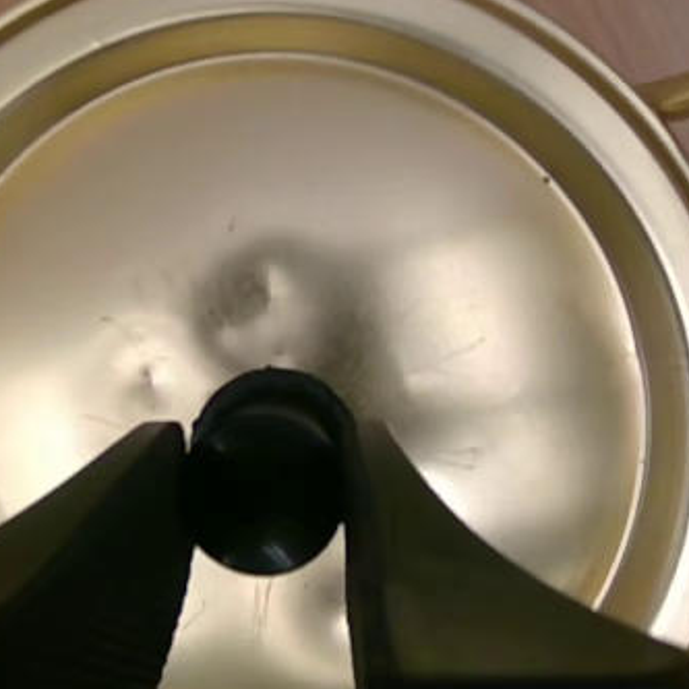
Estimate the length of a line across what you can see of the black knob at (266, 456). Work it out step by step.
Real span ≈ 3.1 cm
Edge pixels: (260, 576), (272, 367)
Span in pixels = √((272 - 260)² + (576 - 367)²) = 209 px
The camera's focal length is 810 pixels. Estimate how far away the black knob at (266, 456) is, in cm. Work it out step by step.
Depth = focal length × real span / span in pixels = 810 × 3.1 / 209 = 12.0 cm
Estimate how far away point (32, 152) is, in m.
0.146
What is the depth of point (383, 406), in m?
0.146
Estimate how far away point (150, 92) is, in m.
0.145
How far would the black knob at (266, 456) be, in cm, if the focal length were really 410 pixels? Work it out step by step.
Depth = focal length × real span / span in pixels = 410 × 3.1 / 209 = 6.1 cm
